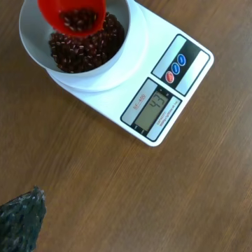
| end effector aim correction toward the scoop at (73, 14) | left: 0.077 metres and up: 0.074 metres |
| forward end effector travel left to the scoop at (73, 14) | 0.172 metres |
| the scale at (160, 98) separation from fingertips | 0.218 metres |
